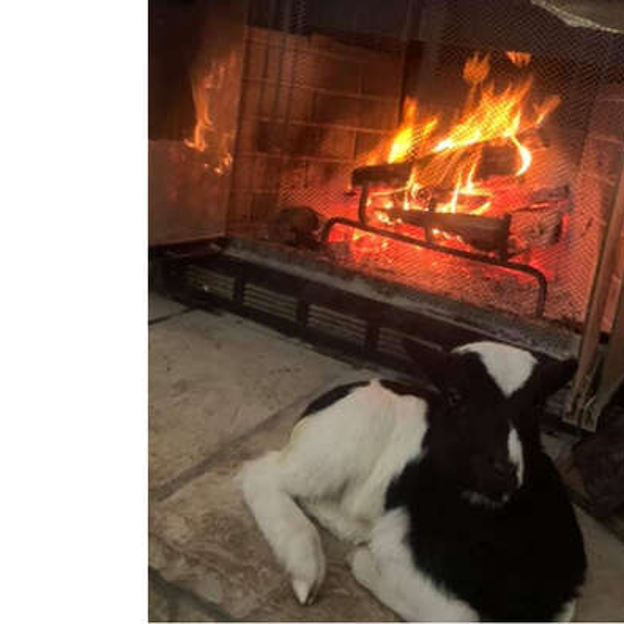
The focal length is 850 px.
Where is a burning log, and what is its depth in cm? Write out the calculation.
Pixel: (453, 163)
Edges: (352, 182), (547, 144)
Apparent size = √((547 - 352)² + (182 - 144)²) = 199 px
Physical size ≈ 44.0 cm
Depth = focal length · physical size / apparent size = 850 · 44.0 / 199 = 187.9 cm
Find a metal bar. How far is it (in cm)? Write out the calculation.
Pixel: (449, 252)
Edges: (326, 221), (546, 284)
Apparent size = √((546 - 326)² + (284 - 221)²) = 229 px
Physical size ≈ 44.7 cm
Depth = focal length · physical size / apparent size = 850 · 44.7 / 229 = 165.9 cm
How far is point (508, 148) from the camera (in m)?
1.788
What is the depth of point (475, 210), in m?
1.872
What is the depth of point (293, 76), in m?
1.823
